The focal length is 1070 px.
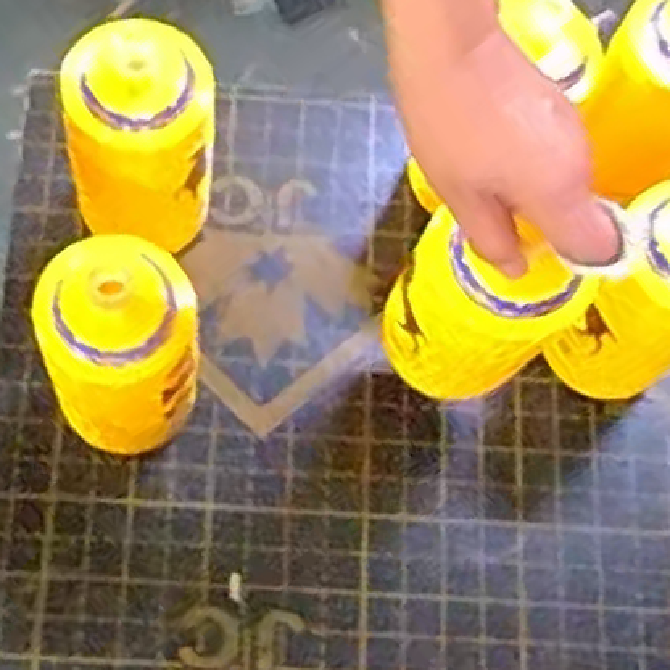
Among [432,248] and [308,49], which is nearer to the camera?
[432,248]

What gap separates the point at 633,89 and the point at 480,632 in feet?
1.172

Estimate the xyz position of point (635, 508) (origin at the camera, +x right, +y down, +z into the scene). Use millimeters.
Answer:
(206, 120, 751)

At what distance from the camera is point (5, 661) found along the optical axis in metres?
0.653

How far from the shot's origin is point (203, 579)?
691 millimetres

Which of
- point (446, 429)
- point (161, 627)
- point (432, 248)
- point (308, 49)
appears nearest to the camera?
point (432, 248)

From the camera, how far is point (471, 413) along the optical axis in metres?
0.757

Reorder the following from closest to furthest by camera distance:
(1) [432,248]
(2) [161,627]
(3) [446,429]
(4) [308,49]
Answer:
(1) [432,248]
(2) [161,627]
(3) [446,429]
(4) [308,49]

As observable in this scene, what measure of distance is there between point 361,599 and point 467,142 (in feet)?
1.090

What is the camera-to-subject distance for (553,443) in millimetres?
760

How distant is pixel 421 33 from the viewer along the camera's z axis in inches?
18.52

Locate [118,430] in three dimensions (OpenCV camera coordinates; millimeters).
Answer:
(-135, 59, 653)

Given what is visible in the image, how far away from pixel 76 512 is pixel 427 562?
0.237m

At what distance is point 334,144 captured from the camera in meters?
0.817

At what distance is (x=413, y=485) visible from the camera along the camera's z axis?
73.1cm

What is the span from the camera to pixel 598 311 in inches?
26.80

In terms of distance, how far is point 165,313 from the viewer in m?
0.581

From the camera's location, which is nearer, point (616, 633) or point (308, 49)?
point (616, 633)

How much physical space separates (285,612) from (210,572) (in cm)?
5.7

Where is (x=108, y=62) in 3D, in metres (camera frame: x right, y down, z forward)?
(-0.130, -0.155, 0.619)

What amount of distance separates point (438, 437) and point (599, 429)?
116 mm

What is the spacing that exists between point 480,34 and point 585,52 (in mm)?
244
